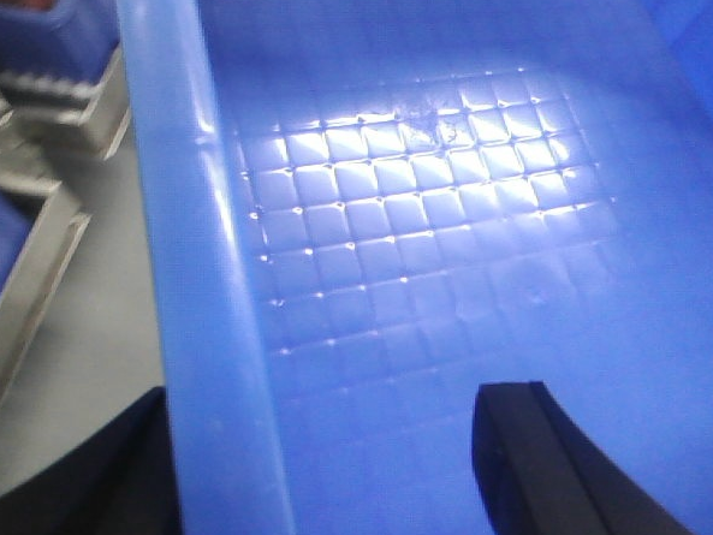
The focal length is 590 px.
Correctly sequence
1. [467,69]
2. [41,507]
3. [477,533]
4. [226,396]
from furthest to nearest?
[467,69] → [477,533] → [226,396] → [41,507]

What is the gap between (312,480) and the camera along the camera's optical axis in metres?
0.24

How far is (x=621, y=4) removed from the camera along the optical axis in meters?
0.37

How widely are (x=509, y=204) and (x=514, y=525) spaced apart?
8.76 inches

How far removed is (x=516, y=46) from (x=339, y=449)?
9.74 inches

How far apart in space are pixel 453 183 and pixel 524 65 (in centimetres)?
9.9

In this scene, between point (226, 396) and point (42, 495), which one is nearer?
point (42, 495)

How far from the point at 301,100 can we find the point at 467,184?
0.10 metres

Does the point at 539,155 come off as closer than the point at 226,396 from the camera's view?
No

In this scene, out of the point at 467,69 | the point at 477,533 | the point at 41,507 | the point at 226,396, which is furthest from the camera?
the point at 467,69

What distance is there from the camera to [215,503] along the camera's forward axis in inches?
3.84

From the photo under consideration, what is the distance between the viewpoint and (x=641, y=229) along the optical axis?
11.95 inches

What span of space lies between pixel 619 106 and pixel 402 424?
220 mm

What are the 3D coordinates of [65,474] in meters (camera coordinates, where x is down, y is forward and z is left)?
(0.028, 0.082, 0.039)

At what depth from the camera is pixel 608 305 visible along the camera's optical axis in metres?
0.28

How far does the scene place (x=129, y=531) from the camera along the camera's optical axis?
7.8 cm

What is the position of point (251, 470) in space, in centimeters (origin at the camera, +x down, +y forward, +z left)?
(3.7, 11.1, 1.9)

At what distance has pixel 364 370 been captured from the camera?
10.18 inches

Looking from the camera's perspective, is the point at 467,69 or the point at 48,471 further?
the point at 467,69

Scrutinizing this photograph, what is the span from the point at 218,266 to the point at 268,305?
0.462ft

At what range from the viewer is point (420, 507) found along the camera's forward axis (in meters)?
0.24

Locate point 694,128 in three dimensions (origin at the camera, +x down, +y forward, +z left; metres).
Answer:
(-0.079, 0.341, -0.191)

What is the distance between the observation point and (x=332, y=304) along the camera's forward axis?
0.27 metres
